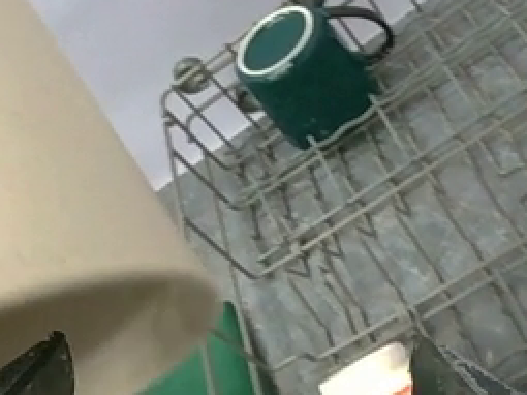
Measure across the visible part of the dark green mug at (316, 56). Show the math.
Real size ~ 10.6 cm
Opposite edges: (279, 10), (363, 115)
Apparent size = sqrt((363 - 279)**2 + (115 - 10)**2) = 134 px
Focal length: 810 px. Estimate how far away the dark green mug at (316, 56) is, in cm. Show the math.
Depth = focal length * real size / apparent size = 810 * 10.6 / 134 = 64.1 cm
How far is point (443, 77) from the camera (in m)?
0.638
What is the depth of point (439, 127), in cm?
61.4
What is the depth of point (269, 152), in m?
0.713
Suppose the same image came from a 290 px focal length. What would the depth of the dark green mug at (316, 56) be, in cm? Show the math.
Depth = focal length * real size / apparent size = 290 * 10.6 / 134 = 22.9 cm
